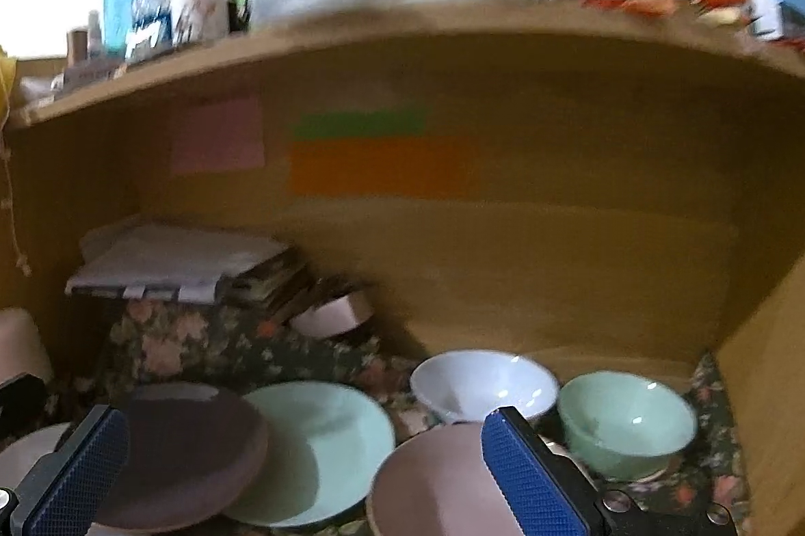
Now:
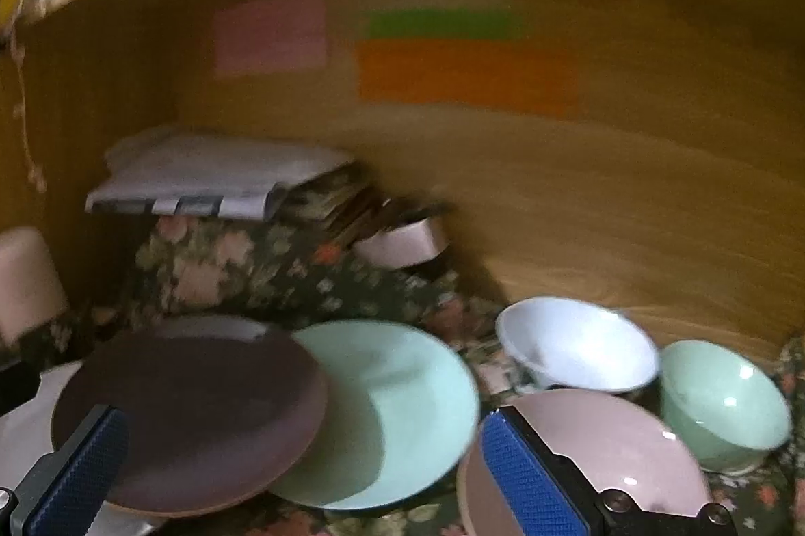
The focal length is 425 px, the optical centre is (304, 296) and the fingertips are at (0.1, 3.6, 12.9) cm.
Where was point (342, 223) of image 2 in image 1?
[279, 303]
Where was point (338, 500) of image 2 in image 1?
[283, 520]
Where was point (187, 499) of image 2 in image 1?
[163, 518]
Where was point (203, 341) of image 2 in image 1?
[168, 402]
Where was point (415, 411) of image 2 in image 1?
[344, 450]
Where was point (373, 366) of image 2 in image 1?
[309, 418]
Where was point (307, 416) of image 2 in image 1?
[254, 457]
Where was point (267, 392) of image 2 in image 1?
[222, 438]
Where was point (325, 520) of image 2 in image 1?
out of view
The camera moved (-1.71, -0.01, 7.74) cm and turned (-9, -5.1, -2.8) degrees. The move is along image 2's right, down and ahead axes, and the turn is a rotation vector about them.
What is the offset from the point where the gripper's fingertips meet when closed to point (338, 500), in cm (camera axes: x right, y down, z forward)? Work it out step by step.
Match in image 1: (283, 520)
Lens distortion: too large to triangulate
Depth ≈ 22.4 cm
Right of the camera ≈ 2.0 cm
Down from the camera ≈ 11.8 cm
Offset = (right, down, depth) − fingertips = (2.0, 11.8, 22.4) − (0.1, 3.6, 12.9) = (1.9, 8.2, 9.5) cm
Between the fingers? no
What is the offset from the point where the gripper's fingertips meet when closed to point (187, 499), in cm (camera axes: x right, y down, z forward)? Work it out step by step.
Match in image 1: (163, 518)
Lens distortion: too large to triangulate
Depth ≈ 20.6 cm
Right of the camera ≈ -6.4 cm
Down from the camera ≈ 11.1 cm
Offset = (right, down, depth) − fingertips = (-6.4, 11.1, 20.6) − (0.1, 3.6, 12.9) = (-6.5, 7.5, 7.7) cm
Between the fingers? no
